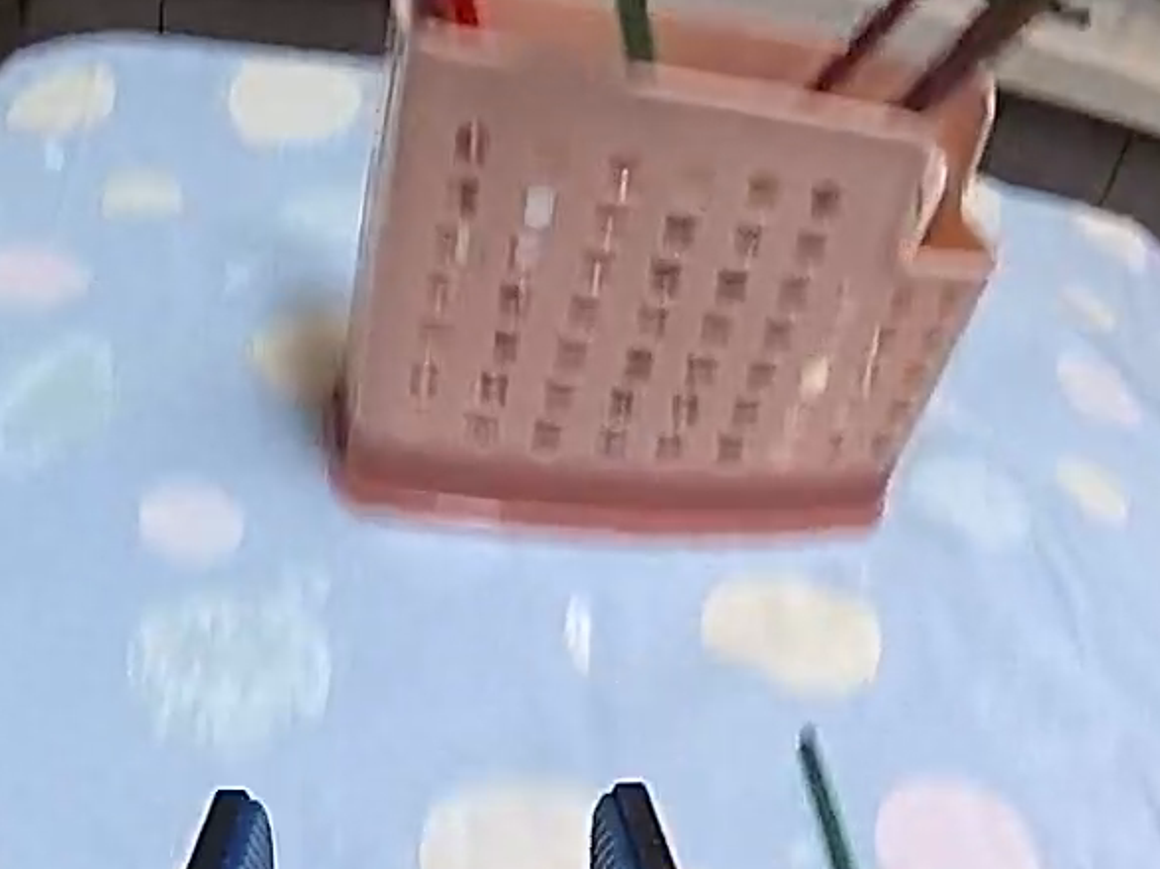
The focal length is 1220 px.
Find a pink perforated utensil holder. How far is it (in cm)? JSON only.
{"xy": [648, 301], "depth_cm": 31.3}
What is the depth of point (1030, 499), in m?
0.41
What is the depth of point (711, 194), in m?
0.29
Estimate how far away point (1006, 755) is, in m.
0.32
